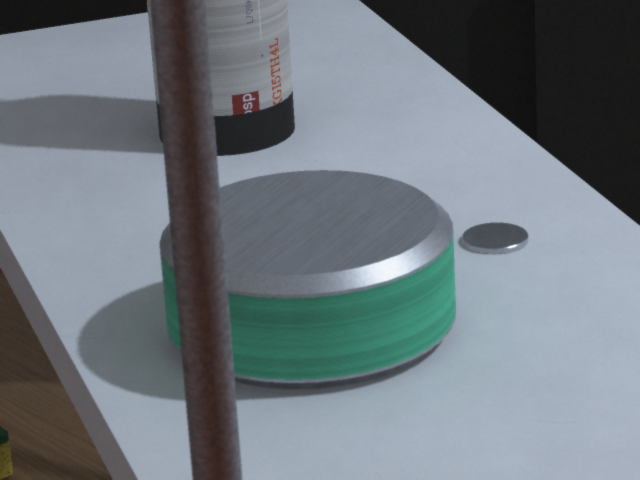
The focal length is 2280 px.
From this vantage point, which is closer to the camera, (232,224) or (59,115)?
(232,224)

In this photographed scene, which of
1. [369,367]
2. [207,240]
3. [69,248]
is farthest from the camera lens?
[69,248]

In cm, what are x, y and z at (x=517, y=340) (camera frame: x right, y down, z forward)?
(5.7, 2.9, 65.7)

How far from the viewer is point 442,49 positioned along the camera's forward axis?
44.13 inches

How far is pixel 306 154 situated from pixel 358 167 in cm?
2.3

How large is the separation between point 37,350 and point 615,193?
0.389m

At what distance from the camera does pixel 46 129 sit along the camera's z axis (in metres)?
0.840

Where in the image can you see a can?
[329,277]

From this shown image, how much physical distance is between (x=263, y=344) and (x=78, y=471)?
58.6cm

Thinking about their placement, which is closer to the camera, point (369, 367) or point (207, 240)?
point (207, 240)

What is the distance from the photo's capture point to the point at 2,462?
1186mm

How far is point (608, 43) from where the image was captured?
42.72 inches

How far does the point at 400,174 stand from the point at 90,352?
0.158m

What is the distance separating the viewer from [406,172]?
0.781 m

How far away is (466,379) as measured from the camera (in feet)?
2.089

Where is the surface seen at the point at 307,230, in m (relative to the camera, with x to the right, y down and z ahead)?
(-0.004, -0.003, 0.651)

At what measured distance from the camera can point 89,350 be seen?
667 millimetres

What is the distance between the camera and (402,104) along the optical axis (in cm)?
84.3
